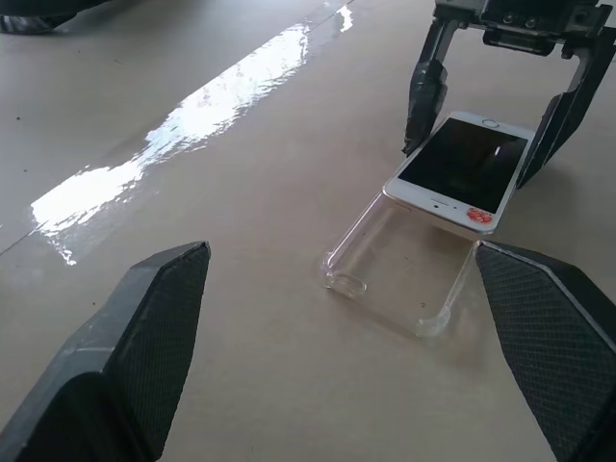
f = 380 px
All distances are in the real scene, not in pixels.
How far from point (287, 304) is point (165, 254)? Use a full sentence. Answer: Between point (165, 254) and point (287, 304), the distance is 90 mm.
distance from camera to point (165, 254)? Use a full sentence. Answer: The camera sees point (165, 254) at a depth of 86 mm.
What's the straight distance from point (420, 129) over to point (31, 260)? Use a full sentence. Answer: The direct distance between point (420, 129) and point (31, 260) works out to 212 mm.
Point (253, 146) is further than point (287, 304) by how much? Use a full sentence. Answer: Compared with point (287, 304), point (253, 146) is farther from the lens by 70 mm.
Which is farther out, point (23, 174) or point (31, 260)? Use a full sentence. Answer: Between point (23, 174) and point (31, 260), the greater distance from the camera belongs to point (23, 174).
